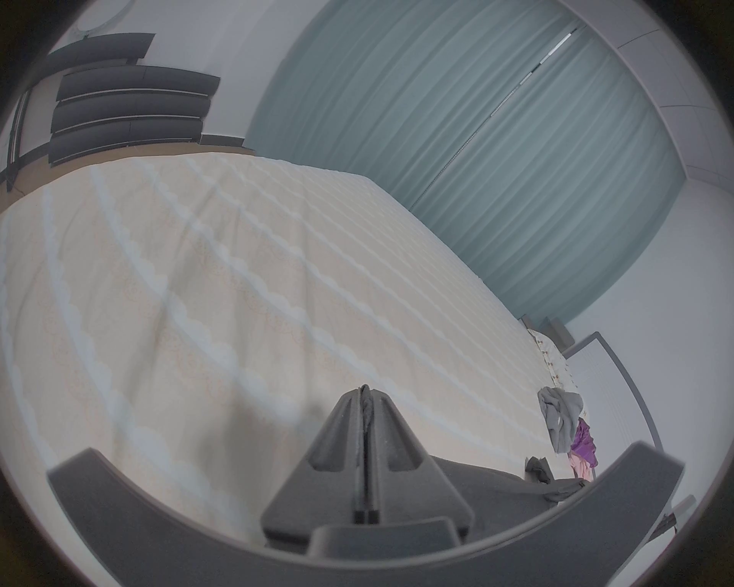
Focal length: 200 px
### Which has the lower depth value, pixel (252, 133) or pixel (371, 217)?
pixel (371, 217)

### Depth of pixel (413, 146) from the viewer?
1114mm

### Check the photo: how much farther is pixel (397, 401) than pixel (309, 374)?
33mm

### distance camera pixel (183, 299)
122mm

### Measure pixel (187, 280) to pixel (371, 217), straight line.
487mm

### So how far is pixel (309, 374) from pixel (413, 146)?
1465mm

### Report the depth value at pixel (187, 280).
133mm

